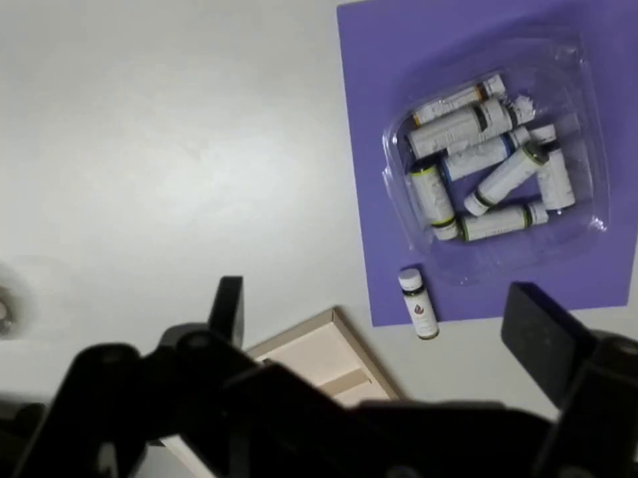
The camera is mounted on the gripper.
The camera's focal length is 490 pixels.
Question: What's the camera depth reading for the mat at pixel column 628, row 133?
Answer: approx. 45.1 cm

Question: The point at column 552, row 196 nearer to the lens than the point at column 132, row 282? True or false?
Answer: true

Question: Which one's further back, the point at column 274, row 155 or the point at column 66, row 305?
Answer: the point at column 66, row 305

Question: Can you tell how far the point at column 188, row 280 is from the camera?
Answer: approx. 53.2 cm

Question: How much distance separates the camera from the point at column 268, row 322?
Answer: approx. 55.3 cm

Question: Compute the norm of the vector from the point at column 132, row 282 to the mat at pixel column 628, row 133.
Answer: approx. 51.0 cm

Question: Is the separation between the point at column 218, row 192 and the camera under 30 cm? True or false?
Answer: false

